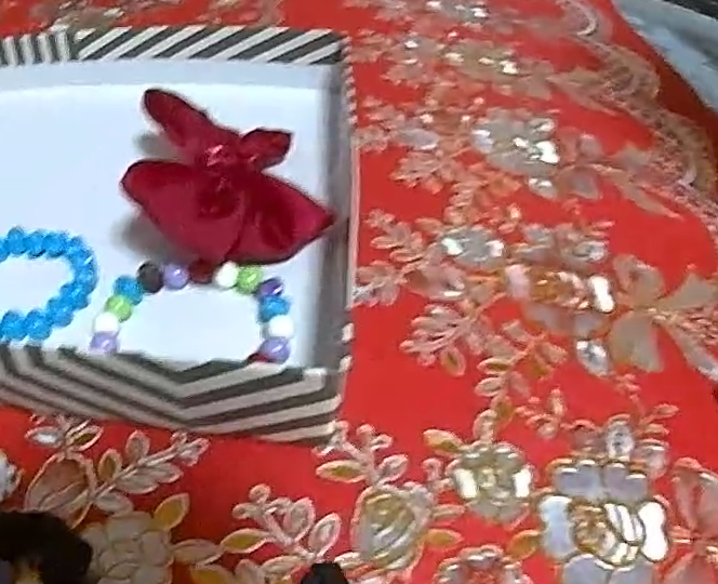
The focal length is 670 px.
In terms of distance to the camera, between pixel (x=327, y=262) and pixel (x=687, y=491) the larger belongs to pixel (x=327, y=262).
Pixel (x=516, y=116) and pixel (x=687, y=491) are 9.0 inches apart.
Pixel (x=682, y=390) is at a depth of 9.2 inches.
The camera depth at pixel (x=327, y=162) is 11.9 inches.
